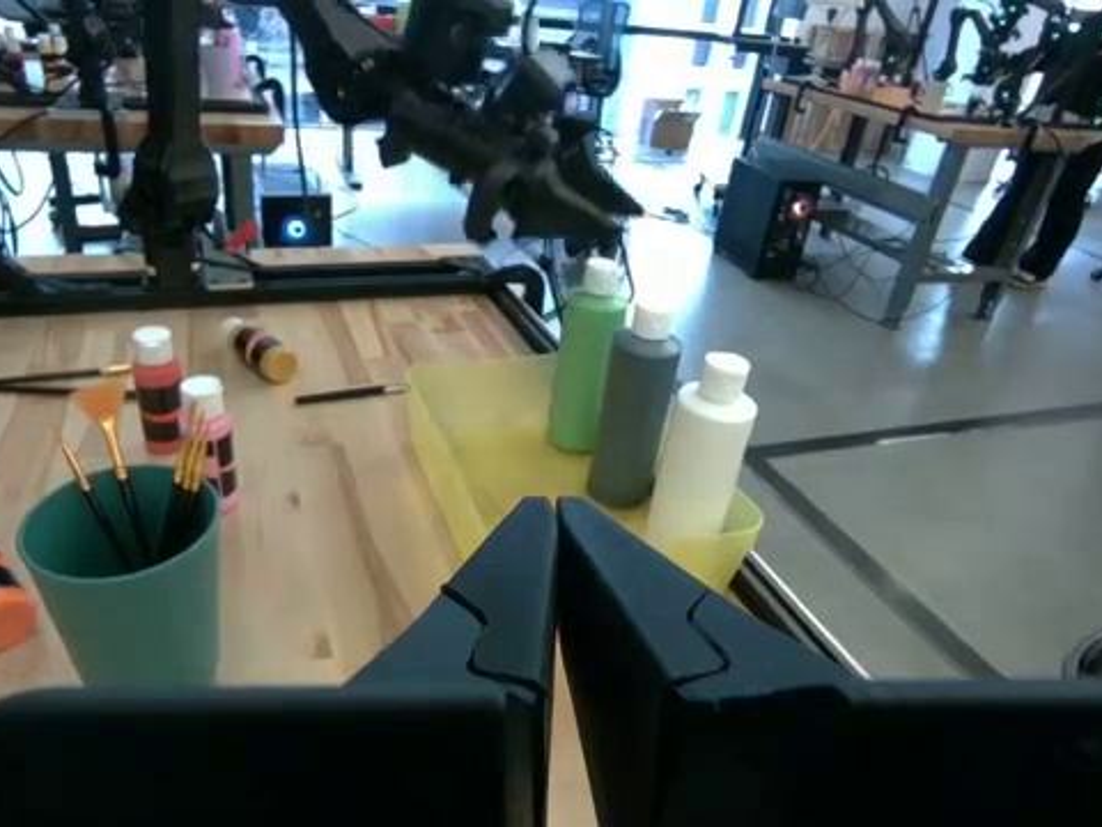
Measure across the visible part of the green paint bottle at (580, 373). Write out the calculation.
True size ≈ 16.5 cm
Edges: (564, 448), (607, 260)
Apparent size = √((607 - 564)² + (448 - 260)²) = 193 px
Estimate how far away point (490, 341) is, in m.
0.823
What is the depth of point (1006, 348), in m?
3.111
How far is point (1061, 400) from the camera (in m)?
2.732
